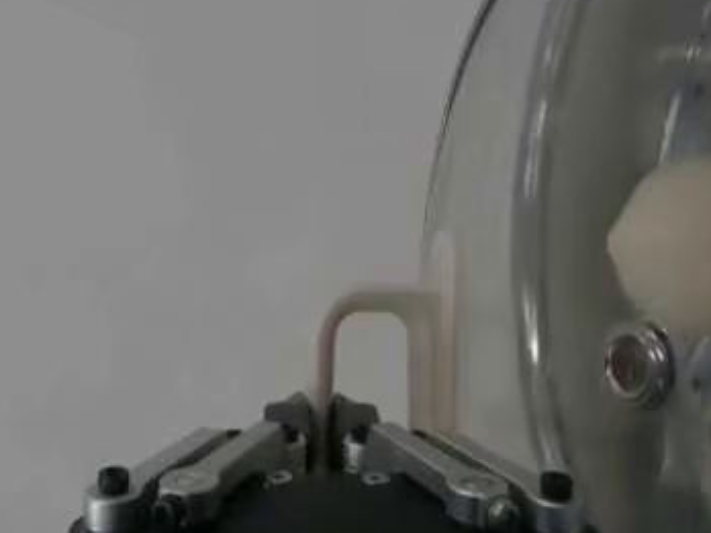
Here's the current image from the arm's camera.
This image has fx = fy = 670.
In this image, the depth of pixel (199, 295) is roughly 19.3 inches.
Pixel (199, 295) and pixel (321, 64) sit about 7.9 inches from each other.
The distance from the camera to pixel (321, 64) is 20.3 inches.
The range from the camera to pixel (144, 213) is 19.2 inches.
